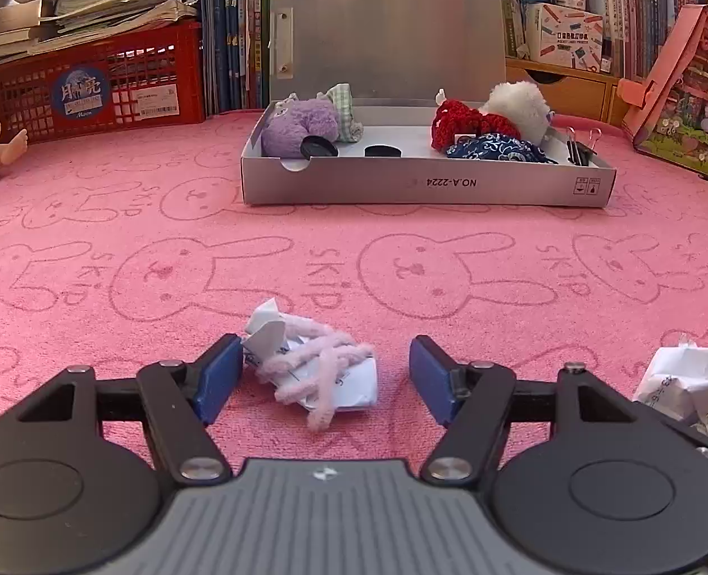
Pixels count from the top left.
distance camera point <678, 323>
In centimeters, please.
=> 19.0 centimeters.
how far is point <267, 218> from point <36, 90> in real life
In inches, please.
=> 19.7 inches.
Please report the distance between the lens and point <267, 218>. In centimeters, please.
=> 27.2 centimeters.
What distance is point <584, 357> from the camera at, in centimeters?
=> 17.4 centimeters.
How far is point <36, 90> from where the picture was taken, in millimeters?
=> 437 millimeters.
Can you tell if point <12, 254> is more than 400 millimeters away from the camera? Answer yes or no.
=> No.
